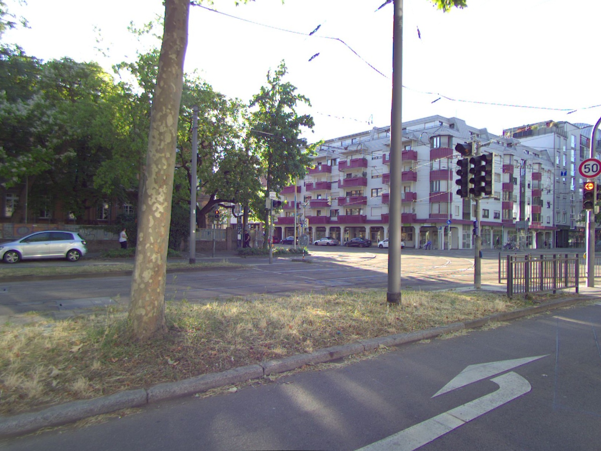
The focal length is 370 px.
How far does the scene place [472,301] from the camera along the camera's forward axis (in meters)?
7.16

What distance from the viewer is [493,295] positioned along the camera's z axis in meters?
8.15

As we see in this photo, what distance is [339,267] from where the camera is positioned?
16.6m

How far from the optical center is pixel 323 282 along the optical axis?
449 inches

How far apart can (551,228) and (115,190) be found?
245ft

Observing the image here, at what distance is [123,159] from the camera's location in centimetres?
1994

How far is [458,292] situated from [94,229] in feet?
77.4

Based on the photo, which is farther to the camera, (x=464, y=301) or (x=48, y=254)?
(x=48, y=254)

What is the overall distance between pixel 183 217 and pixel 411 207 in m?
33.9

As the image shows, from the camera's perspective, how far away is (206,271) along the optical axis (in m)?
13.9

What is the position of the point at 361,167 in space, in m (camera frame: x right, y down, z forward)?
(9.49, -8.71, 58.11)

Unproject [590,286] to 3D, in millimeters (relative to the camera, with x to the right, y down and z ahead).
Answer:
(8473, 1704, 11077)

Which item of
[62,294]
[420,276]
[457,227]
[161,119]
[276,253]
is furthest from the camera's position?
[457,227]

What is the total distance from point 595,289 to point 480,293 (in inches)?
171

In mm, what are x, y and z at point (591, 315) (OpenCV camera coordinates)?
(5481, 1621, 7128)

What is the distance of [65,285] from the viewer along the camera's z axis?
999 cm

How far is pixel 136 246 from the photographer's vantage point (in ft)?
13.4

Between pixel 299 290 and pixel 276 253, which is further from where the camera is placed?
pixel 276 253

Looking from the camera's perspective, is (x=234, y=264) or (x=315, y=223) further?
(x=315, y=223)

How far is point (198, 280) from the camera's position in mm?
11403

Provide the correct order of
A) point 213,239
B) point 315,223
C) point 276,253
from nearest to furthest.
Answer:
point 276,253
point 213,239
point 315,223

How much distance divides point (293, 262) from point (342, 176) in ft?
136

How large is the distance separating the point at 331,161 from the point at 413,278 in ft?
177
